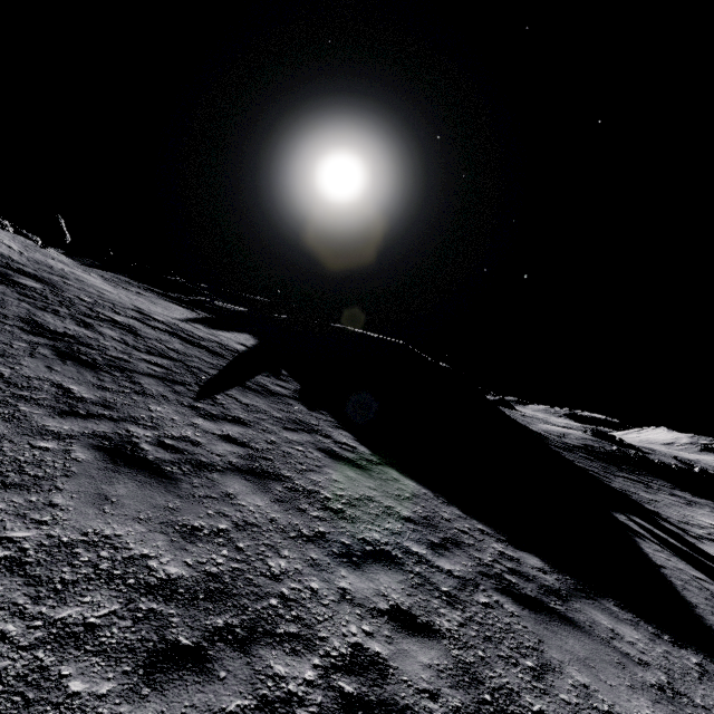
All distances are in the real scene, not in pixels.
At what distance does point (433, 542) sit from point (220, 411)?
5.00 m

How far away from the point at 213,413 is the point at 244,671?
17.7 feet

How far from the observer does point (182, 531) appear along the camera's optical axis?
12.5 ft

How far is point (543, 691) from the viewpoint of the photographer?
11.8ft

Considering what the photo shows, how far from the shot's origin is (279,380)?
13.1m

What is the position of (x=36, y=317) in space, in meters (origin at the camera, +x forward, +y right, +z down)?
(9.12, -8.19, -1.01)

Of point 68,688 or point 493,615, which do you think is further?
point 493,615

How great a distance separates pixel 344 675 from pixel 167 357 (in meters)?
9.46

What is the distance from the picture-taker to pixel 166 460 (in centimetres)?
504

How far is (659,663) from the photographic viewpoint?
190 inches

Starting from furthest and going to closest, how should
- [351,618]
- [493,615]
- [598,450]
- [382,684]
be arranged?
[598,450] → [493,615] → [351,618] → [382,684]

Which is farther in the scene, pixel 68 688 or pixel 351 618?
pixel 351 618

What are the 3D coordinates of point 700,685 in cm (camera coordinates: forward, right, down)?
(468, 450, 431)

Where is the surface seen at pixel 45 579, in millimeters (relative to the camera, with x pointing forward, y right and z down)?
(2752, -2404, 1716)

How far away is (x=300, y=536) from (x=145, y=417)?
137 inches

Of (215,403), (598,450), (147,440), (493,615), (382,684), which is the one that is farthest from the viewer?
(598,450)

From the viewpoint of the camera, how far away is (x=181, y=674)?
8.13 ft

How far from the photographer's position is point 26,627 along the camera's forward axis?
7.84 ft

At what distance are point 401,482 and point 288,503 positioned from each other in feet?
11.0

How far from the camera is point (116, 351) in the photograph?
8.94 meters

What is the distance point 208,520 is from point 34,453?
2.13 m

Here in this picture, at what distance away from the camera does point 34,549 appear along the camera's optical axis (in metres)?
2.96

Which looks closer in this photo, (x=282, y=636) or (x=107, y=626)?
(x=107, y=626)
